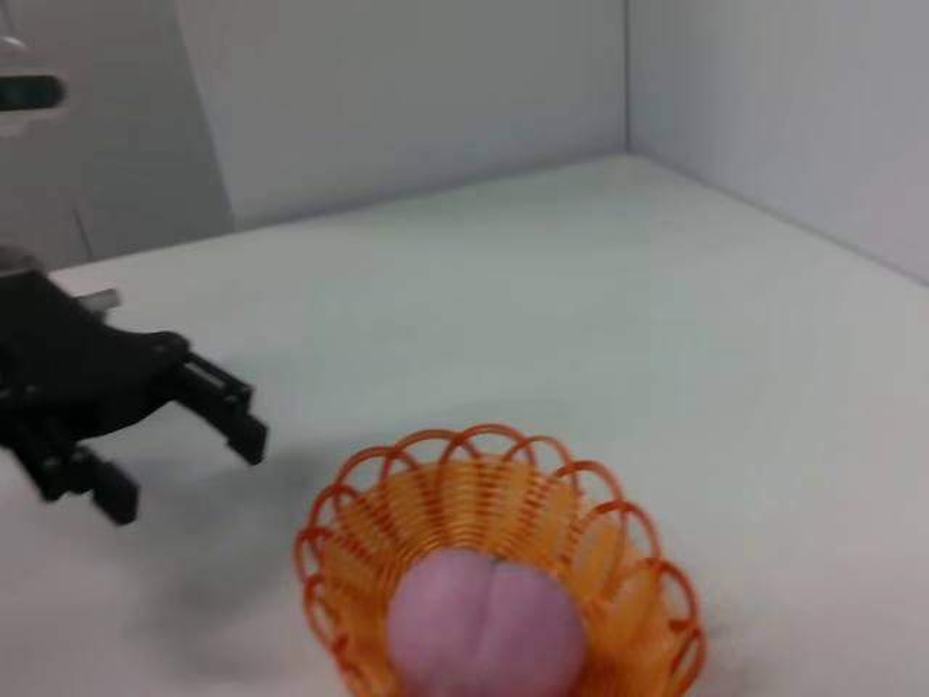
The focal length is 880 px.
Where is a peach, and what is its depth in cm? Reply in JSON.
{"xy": [486, 632], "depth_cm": 26.2}
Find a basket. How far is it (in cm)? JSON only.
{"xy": [437, 501], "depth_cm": 36.7}
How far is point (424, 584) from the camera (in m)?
0.276
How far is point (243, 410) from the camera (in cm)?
36.3
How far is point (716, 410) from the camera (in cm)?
43.8
